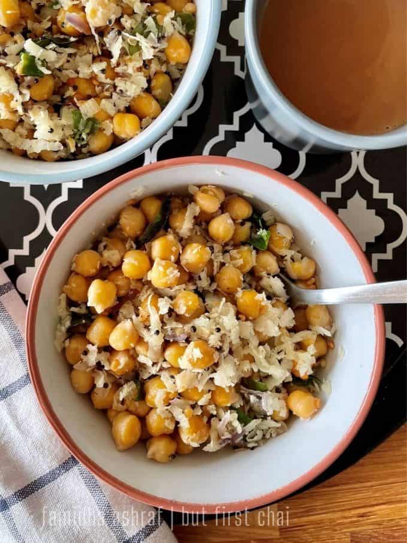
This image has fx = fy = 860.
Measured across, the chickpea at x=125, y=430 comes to one centimetre.
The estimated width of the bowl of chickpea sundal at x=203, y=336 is fourteen centimetres.
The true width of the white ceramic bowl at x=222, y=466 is fourteen centimetres.
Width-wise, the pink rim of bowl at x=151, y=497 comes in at thirteen centimetres.
